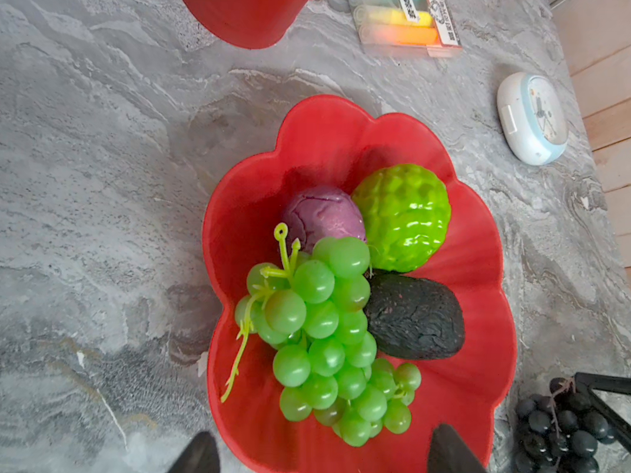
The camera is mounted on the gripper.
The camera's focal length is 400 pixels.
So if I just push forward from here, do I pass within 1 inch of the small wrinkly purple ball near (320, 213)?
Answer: Yes
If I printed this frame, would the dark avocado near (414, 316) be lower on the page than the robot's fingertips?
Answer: No
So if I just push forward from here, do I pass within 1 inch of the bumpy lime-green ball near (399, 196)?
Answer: No
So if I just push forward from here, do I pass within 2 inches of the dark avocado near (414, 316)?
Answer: No
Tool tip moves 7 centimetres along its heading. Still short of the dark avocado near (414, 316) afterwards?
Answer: Yes
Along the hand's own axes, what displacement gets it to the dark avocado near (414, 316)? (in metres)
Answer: Right by 0.062 metres, down by 0.078 metres, forward by 0.142 metres
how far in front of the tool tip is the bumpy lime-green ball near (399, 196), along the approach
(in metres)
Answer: 0.171 metres
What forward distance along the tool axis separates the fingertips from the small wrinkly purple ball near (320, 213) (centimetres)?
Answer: 14.9 centimetres
